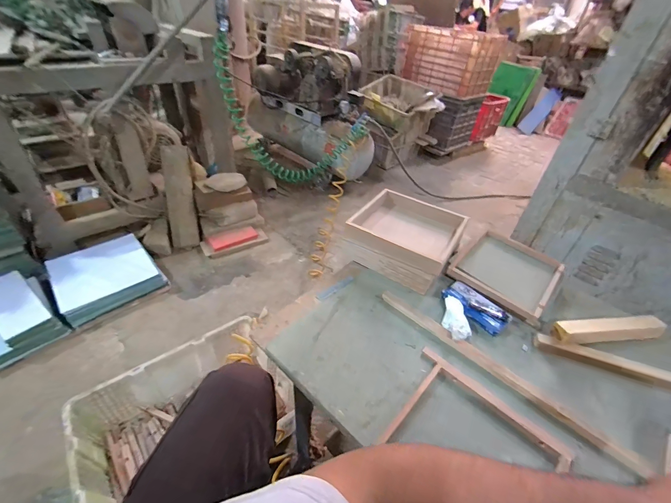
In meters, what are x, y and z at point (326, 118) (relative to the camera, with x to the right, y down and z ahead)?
(-0.051, -0.797, 1.882)

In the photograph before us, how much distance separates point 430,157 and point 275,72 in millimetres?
1364

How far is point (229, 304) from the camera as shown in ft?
4.01

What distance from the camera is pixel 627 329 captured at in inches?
22.81

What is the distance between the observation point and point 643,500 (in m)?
0.25

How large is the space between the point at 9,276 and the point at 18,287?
0.246ft

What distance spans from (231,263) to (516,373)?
3.878 ft

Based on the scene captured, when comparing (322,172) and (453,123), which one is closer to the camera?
(322,172)

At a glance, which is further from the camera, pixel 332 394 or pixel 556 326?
pixel 556 326

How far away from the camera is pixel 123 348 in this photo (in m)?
1.08

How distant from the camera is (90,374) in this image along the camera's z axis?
1.01 metres

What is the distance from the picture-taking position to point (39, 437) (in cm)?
84.6

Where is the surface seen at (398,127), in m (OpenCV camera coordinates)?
(0.445, -0.870, 2.207)

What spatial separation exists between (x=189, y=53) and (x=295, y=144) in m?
0.82

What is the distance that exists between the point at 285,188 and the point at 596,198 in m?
1.52

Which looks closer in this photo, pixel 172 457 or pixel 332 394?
pixel 172 457

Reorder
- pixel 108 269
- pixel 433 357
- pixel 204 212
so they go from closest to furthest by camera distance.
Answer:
1. pixel 433 357
2. pixel 108 269
3. pixel 204 212

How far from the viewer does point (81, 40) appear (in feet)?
3.72

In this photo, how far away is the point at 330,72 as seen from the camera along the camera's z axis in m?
1.69

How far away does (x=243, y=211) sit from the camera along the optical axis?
1531mm

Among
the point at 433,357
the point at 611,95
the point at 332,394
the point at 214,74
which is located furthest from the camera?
the point at 214,74

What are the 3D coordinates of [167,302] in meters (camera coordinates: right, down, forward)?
(-0.639, 0.196, 1.196)

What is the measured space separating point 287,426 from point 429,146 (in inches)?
91.02
